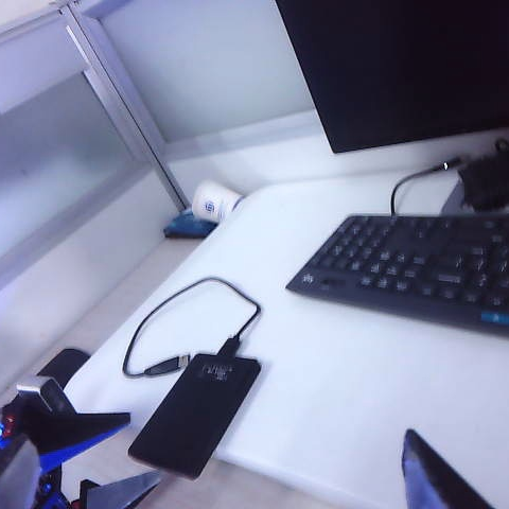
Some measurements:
Tell me the distance between the keyboard at (462, 265) and the drive at (195, 414).
=> Around 270 millimeters.
What is the real-world size of the drive at its longest?
=> Around 118 millimeters.
